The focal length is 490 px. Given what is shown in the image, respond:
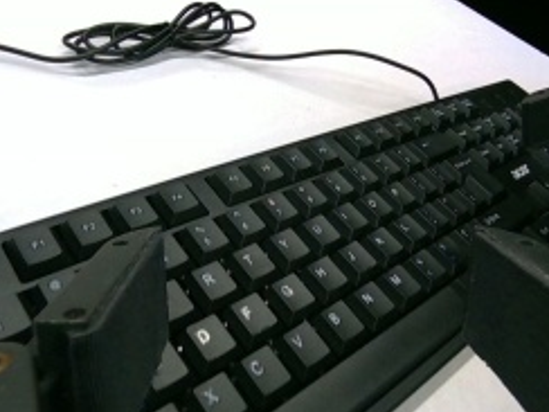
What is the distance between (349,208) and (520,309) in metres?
0.146

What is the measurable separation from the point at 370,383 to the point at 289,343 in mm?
32

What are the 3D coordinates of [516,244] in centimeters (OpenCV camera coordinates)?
(4.6, 0.7, 9.1)

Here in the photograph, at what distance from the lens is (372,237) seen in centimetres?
21.9

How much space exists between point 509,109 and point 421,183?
5.84 inches

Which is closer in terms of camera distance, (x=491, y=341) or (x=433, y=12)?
(x=491, y=341)

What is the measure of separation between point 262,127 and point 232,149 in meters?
0.032

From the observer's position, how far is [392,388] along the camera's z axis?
17.4 cm

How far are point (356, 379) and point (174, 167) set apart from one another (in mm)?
138

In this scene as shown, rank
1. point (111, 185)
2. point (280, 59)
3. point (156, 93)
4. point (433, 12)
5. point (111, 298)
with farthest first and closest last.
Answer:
1. point (433, 12)
2. point (280, 59)
3. point (156, 93)
4. point (111, 185)
5. point (111, 298)

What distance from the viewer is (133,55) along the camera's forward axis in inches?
11.91

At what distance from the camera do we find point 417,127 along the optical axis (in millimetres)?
298

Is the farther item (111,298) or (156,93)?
(156,93)

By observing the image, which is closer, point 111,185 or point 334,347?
point 334,347

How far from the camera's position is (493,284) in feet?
0.298

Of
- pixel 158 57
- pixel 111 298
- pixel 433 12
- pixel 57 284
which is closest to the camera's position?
pixel 111 298

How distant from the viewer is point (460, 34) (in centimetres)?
49.2

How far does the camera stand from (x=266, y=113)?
306 millimetres

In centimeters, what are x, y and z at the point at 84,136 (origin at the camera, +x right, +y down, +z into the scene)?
(-9.6, -3.5, 24.9)

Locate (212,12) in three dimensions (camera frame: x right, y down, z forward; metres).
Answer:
(-0.043, -0.136, 0.349)

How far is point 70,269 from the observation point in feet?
0.557

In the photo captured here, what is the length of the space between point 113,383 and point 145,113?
222 millimetres

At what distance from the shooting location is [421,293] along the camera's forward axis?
0.679 ft
